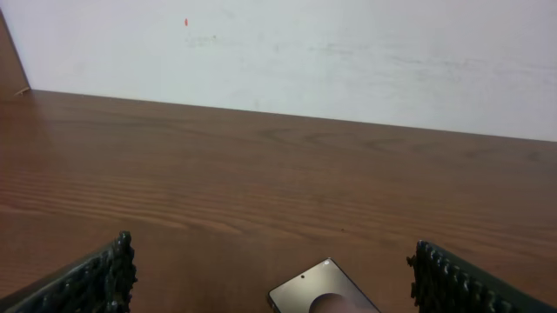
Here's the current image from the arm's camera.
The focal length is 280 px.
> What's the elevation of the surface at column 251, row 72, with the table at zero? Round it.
3 inches
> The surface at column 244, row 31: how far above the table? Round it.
6 inches
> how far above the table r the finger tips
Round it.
7 inches
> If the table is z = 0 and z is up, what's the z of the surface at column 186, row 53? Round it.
4 inches
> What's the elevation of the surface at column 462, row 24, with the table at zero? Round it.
8 inches
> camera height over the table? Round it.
10 inches
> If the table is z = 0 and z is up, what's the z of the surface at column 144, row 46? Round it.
4 inches
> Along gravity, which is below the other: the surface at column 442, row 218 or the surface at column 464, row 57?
the surface at column 442, row 218
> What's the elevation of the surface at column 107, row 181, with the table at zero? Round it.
0 inches
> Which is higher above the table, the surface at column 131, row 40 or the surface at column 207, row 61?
the surface at column 131, row 40
